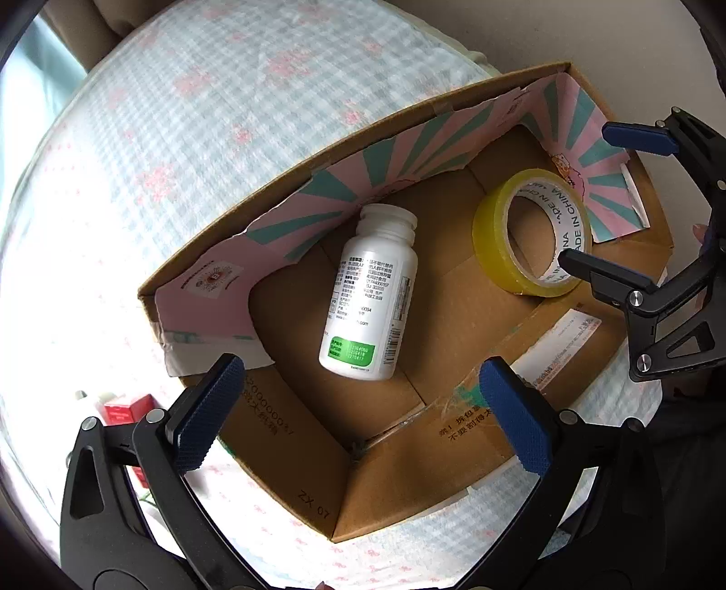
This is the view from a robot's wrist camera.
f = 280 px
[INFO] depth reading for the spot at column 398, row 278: 16.1 centimeters
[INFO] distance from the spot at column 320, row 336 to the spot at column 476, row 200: 16.1 centimeters
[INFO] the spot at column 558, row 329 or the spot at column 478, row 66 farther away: the spot at column 478, row 66
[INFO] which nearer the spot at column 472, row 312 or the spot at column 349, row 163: the spot at column 349, row 163
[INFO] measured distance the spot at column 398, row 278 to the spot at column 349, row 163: 7.1 centimeters
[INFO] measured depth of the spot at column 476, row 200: 20.8 centimeters
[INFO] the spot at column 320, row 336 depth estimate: 20.0 centimeters
